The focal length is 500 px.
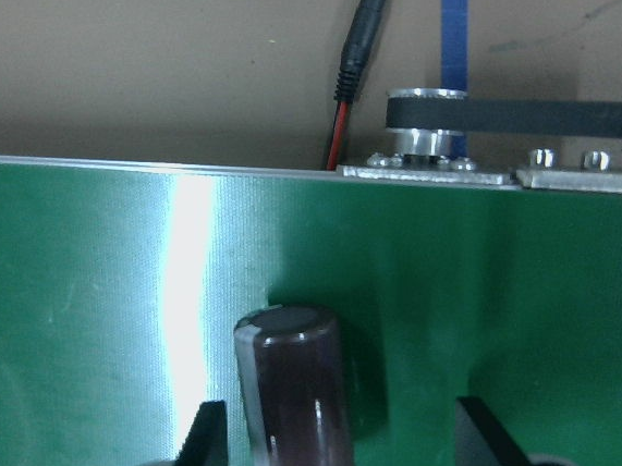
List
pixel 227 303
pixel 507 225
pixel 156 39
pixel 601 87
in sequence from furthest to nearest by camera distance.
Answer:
pixel 156 39, pixel 601 87, pixel 227 303, pixel 507 225

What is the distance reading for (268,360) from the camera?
0.458 feet

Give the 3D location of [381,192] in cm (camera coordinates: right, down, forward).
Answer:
(2.0, -1.2, 14.6)

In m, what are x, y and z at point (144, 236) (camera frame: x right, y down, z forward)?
(-0.054, 0.001, 0.164)

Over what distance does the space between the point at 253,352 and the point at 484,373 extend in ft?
0.226

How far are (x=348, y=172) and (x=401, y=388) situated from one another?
0.224 feet

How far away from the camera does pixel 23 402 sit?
18.4 cm

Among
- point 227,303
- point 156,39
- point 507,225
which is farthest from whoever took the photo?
point 156,39

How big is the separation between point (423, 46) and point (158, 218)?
12.5cm

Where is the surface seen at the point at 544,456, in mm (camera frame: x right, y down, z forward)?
(69, 67, 151)

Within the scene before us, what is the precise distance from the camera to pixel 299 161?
0.220m

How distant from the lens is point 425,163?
167 mm

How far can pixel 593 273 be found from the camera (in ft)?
0.457

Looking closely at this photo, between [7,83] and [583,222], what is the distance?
25.1cm

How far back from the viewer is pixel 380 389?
0.157 meters

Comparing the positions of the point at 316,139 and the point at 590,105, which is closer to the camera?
the point at 590,105

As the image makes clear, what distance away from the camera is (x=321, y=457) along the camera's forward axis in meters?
0.145

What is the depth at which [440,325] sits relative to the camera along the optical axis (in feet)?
0.493

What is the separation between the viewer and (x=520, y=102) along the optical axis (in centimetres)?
15.0

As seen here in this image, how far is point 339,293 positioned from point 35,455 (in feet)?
0.438

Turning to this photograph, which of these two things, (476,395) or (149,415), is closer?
(476,395)

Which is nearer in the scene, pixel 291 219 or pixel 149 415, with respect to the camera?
pixel 291 219

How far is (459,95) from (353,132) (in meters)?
0.057
